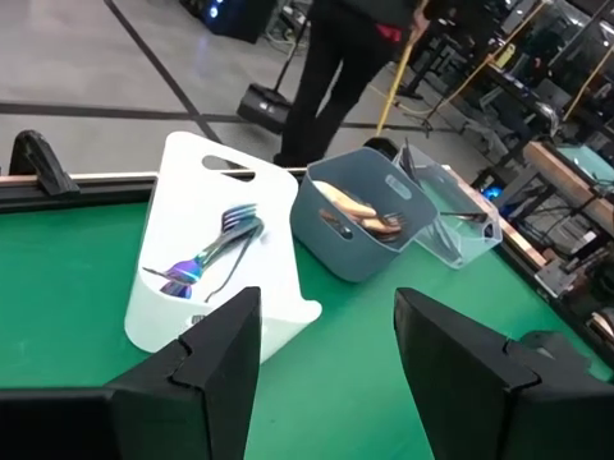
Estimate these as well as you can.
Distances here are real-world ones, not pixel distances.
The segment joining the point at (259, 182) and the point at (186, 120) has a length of 1.89 m.
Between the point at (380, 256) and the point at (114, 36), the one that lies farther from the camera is the point at (114, 36).
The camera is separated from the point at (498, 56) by 4.28 m.
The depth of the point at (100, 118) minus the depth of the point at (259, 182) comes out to 1.38 m.
